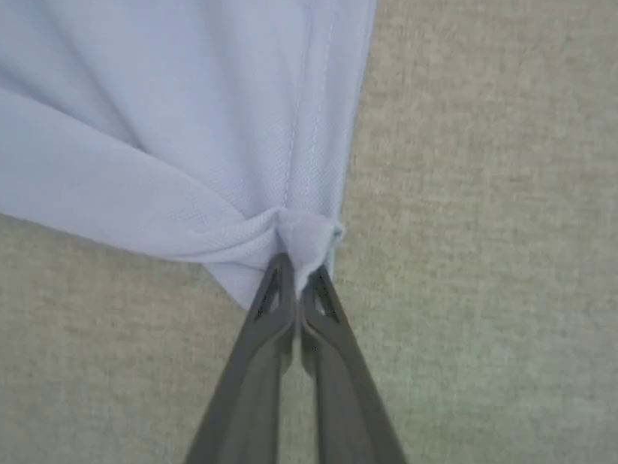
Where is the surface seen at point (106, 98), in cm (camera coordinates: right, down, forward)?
(-6.1, -4.1, 10.8)

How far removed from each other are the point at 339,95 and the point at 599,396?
0.353 feet

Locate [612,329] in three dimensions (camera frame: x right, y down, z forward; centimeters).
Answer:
(8.2, 2.6, 10.4)

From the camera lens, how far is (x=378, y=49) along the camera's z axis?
0.108 meters

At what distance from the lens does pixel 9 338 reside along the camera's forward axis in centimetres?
10.5

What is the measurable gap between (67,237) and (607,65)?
168 millimetres

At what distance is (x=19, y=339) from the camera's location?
105 mm

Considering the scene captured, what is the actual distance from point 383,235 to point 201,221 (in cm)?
5.1

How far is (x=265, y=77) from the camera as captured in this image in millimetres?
105

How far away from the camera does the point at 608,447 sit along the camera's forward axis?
10.1 centimetres

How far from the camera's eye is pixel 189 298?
0.108 m

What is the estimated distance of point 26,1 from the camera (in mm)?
107

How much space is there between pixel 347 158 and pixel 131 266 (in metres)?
0.072

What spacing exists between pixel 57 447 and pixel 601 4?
0.209 metres

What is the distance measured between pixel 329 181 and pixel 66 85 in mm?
86

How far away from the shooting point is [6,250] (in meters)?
0.108

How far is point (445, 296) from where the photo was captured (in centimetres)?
10.3

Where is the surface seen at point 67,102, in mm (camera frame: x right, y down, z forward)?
(-74, -40, 108)
